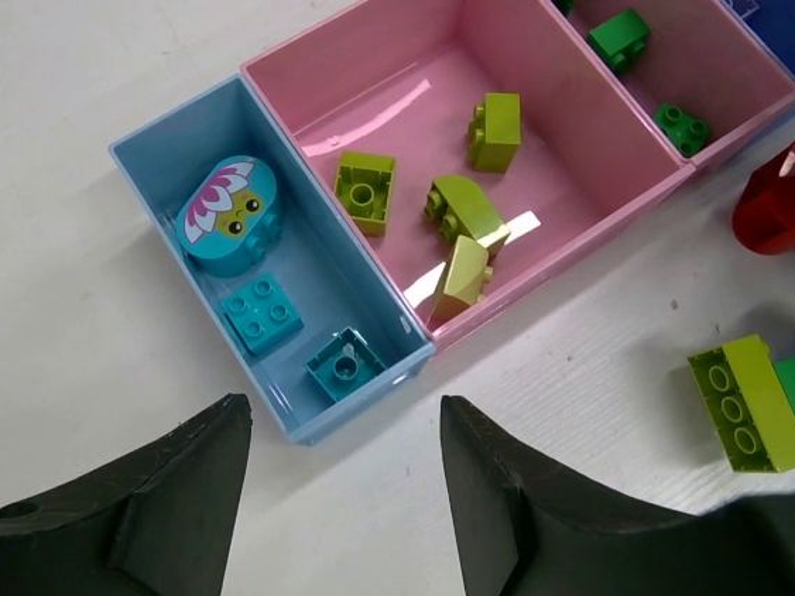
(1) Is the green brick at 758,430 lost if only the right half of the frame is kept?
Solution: no
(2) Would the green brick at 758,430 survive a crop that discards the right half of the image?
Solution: no
